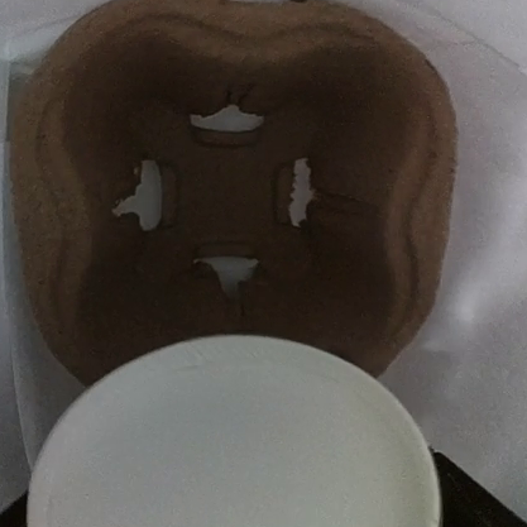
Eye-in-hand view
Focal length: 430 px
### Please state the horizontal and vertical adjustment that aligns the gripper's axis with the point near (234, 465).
0.1 inches to the left, 1.2 inches up.

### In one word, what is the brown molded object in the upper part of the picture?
Holder

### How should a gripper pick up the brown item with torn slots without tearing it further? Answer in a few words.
Gently, by its outer rim

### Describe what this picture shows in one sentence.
A brown molded holder with four ragged slots rests on a pale, shiny surface, with a smooth, round white object in front of it.

